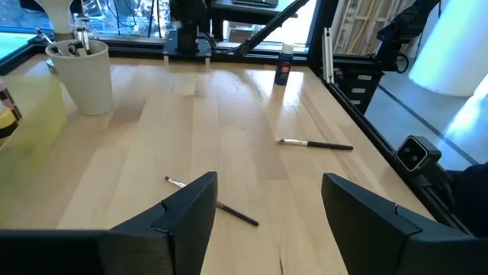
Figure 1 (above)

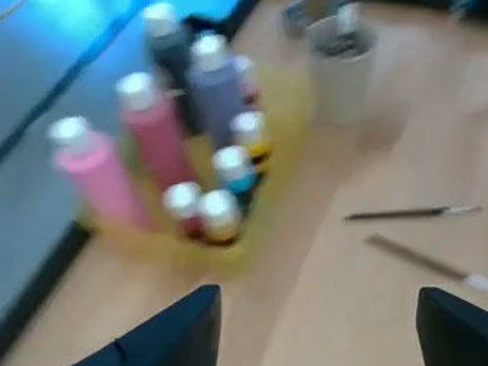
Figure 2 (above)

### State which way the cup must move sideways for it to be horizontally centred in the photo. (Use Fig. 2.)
Left.

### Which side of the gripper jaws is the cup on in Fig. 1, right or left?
Left.

